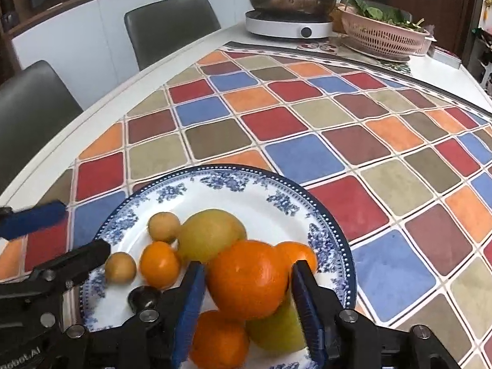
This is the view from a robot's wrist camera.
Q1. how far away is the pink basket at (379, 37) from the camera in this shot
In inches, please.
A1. It's about 17.4 in away.

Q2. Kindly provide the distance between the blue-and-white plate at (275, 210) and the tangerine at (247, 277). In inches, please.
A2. My estimate is 4.9 in.

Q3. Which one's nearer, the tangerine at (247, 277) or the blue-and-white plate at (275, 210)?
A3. That would be the tangerine.

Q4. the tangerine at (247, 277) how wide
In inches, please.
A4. It measures about 1.3 in.

